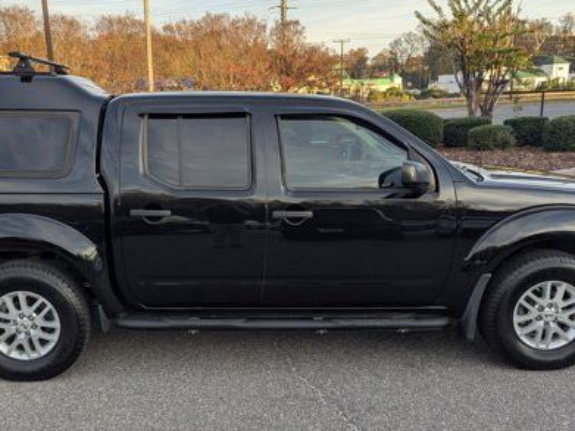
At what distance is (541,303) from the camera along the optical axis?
379cm

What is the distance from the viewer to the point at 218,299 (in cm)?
369

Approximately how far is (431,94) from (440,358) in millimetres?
31243

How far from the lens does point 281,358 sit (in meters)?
3.90

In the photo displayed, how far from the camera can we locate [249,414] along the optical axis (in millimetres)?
3142

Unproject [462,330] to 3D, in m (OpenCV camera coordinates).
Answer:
(1.11, 0.74, 3.79)

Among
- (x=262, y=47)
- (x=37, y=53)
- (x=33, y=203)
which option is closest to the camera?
(x=33, y=203)

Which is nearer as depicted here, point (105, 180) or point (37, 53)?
point (105, 180)

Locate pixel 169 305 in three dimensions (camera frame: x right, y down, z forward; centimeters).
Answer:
(-77, 58, 368)

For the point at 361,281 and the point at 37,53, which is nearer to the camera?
the point at 361,281

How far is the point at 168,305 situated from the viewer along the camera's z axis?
368cm

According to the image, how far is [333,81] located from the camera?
61.3 ft

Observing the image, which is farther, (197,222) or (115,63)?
(115,63)

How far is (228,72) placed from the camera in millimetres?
10065

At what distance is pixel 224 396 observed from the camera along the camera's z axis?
334 centimetres

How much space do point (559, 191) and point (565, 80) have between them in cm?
3879

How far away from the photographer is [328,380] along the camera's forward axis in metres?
3.59

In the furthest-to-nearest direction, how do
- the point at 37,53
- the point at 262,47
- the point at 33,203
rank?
the point at 262,47
the point at 37,53
the point at 33,203

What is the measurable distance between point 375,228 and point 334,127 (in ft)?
2.30

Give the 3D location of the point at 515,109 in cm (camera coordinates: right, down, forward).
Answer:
(969, -449, 2636)

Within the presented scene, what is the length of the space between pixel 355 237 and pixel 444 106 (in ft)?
83.3

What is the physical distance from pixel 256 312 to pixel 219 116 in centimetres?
128

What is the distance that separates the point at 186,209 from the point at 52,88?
3.78 feet
